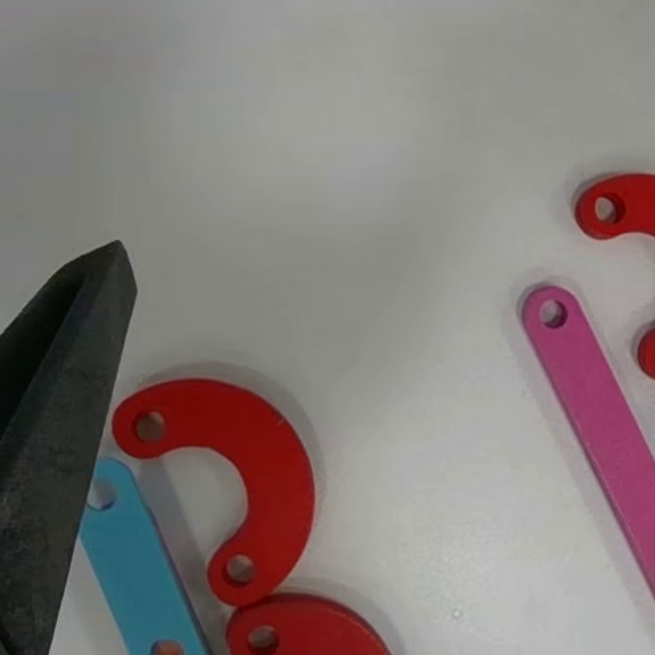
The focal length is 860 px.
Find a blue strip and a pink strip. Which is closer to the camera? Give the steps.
Blue strip: at (116, 531), depth ≈ 24.6 cm
Pink strip: at (552, 316), depth ≈ 27.4 cm
Compare the depths: 24.6 < 27.4
Closer: blue strip
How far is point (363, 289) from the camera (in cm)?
26.7
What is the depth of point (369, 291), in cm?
26.8
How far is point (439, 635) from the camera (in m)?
0.268
